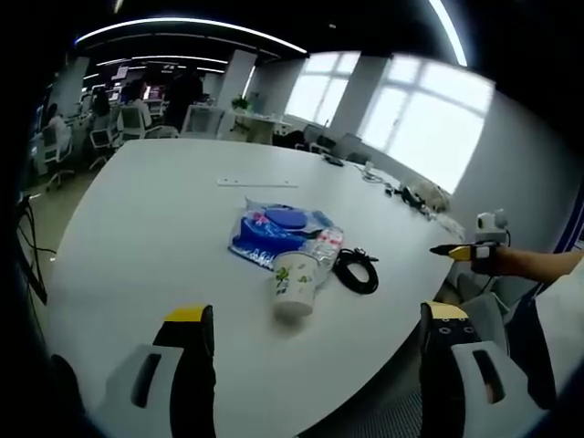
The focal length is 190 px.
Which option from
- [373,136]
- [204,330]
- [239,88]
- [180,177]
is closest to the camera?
[204,330]

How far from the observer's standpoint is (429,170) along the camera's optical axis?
2.103 m

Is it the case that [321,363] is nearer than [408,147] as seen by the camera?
Yes

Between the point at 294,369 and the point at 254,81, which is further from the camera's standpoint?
the point at 254,81

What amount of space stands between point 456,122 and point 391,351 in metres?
2.708

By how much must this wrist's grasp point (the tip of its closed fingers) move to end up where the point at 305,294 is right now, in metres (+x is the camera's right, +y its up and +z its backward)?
(-0.005, -0.040, -0.117)

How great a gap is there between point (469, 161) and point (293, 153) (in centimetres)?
210.0

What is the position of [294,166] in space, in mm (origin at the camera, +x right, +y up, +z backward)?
(-83, 284, -906)

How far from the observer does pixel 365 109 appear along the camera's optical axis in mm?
2595

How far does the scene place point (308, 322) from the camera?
0.869 feet

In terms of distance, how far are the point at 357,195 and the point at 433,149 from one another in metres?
1.983

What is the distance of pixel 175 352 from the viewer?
50mm

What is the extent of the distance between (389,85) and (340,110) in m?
0.992

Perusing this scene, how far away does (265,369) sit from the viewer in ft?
0.599

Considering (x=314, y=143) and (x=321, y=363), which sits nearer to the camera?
(x=321, y=363)

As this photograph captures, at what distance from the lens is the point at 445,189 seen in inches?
77.63

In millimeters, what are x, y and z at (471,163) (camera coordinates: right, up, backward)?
(1919, 736, -1640)

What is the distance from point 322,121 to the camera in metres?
3.355

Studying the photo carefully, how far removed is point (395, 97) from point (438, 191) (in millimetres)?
1767

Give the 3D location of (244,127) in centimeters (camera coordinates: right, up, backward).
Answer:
(-186.1, 270.3, -462.4)

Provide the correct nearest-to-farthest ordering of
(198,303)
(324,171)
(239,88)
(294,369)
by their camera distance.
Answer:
(294,369) < (198,303) < (324,171) < (239,88)

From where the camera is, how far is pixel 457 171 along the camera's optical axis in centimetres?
181.5

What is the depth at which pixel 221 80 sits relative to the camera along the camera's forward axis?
394.5 centimetres

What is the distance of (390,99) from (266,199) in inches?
112.79

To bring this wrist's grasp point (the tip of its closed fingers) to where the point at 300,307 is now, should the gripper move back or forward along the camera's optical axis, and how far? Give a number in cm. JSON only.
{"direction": "forward", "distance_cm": 11.0}

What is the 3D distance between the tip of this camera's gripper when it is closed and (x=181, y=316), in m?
0.082

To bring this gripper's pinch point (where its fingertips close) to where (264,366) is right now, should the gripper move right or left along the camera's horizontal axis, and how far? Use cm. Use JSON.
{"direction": "left", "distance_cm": 5.5}
